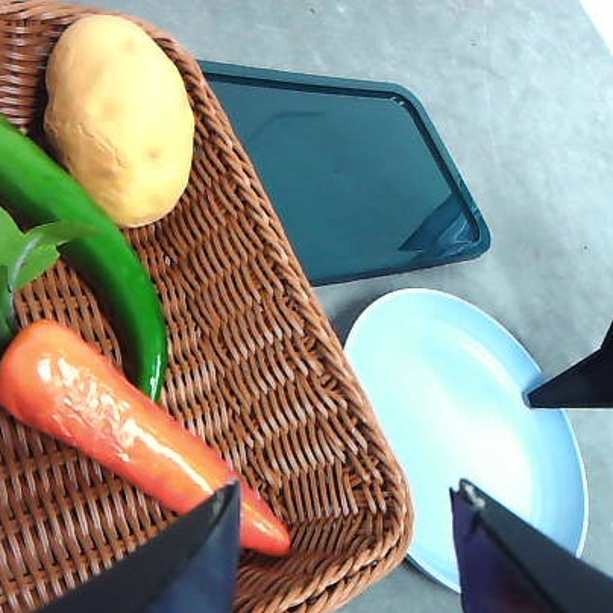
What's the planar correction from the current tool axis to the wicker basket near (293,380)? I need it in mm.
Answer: 26 millimeters to the left, then 50 millimeters down
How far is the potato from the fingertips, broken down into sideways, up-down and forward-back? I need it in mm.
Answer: 97 millimeters to the left, then 69 millimeters up, then 202 millimeters forward
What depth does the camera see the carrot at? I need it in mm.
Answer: 264 millimeters
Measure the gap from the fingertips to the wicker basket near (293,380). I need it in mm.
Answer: 199 millimeters
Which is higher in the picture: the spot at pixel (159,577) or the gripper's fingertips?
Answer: the gripper's fingertips
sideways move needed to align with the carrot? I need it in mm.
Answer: 86 millimeters to the left
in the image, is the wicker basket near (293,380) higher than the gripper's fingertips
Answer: yes
